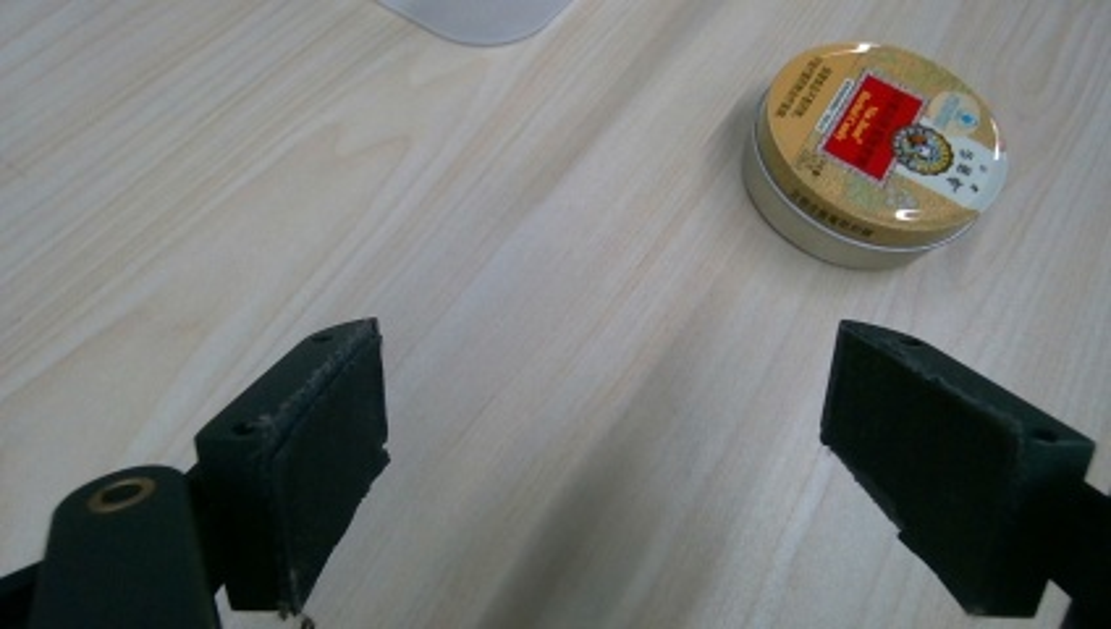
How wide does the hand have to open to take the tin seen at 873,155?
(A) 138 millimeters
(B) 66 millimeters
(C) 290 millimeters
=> B
